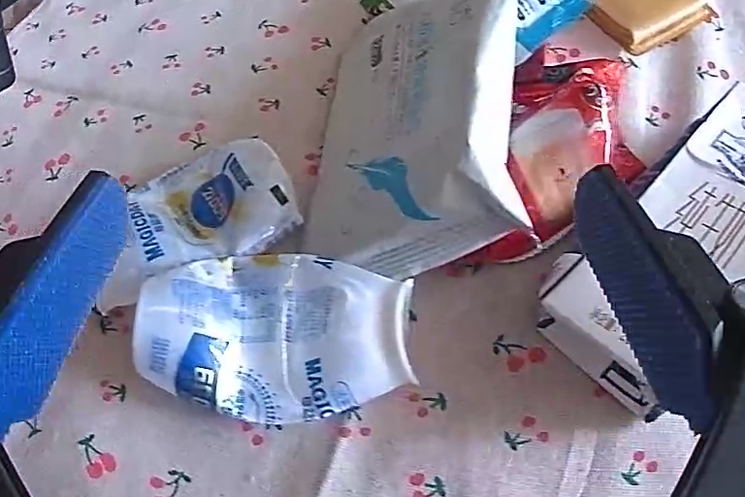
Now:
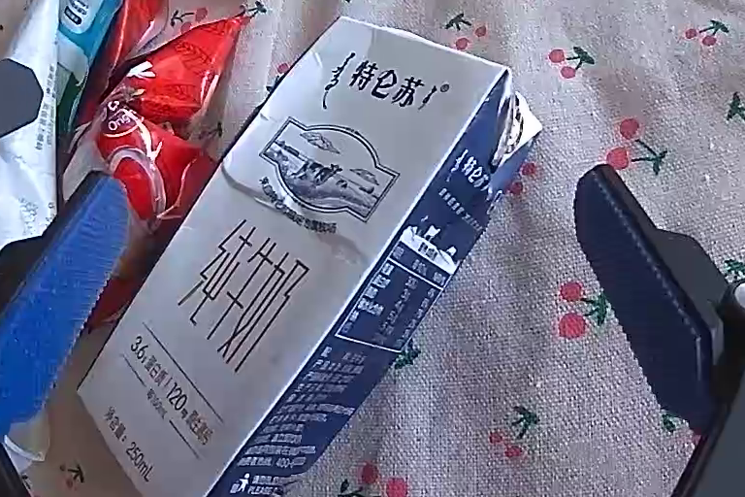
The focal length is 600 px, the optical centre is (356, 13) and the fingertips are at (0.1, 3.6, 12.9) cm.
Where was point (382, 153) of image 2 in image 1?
out of view
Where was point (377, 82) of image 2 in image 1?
out of view
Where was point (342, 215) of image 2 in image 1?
out of view
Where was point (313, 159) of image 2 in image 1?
out of view
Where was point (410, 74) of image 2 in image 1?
out of view
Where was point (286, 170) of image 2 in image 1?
[731, 157]
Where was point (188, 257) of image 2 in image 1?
[664, 201]
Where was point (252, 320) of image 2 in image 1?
[728, 239]
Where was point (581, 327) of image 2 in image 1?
out of view
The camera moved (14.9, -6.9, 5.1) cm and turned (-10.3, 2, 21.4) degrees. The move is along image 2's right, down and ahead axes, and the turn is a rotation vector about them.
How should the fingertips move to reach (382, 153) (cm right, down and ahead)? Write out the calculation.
Same point in image 1: out of view, so can't triangulate
Estimated depth ≈ 12.7 cm
Right of the camera = (x − centre x) × depth ÷ focal length = (382 − 356) × 12.7 ÷ 600 = 0.6 cm
Down from the camera = (y − centre y) × depth ÷ focal length = (153 − 13) × 12.7 ÷ 600 = 3.0 cm
Offset = (right, down, depth) − fingertips = (0.6, 3.0, 12.7) − (0.1, 3.6, 12.9) = (0.5, -0.6, -0.2) cm
Between the fingers? yes
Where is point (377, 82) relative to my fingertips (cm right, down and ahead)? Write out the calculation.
Same point in image 1: out of view, so can't triangulate
Estimated depth ≈ 14.2 cm
Right of the camera = (x − centre x) × depth ÷ focal length = (377 − 356) × 14.2 ÷ 600 = 0.5 cm
Down from the camera = (y − centre y) × depth ÷ focal length = (82 − 13) × 14.2 ÷ 600 = 1.6 cm
Offset = (right, down, depth) − fingertips = (0.5, 1.6, 14.2) − (0.1, 3.6, 12.9) = (0.4, -2.0, 1.3) cm
Between the fingers? no
